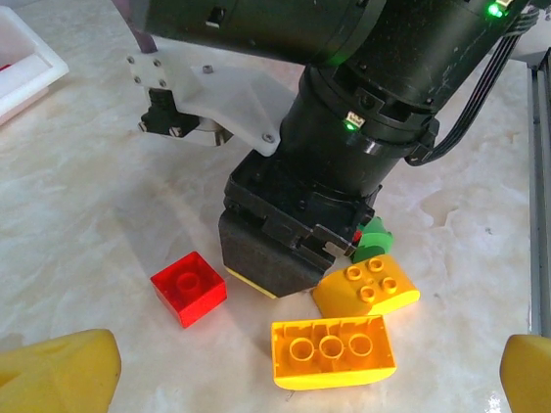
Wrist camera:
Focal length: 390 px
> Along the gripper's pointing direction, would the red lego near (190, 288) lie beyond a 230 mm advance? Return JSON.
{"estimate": false}
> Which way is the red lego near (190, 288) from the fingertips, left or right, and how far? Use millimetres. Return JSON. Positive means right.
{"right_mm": -71}
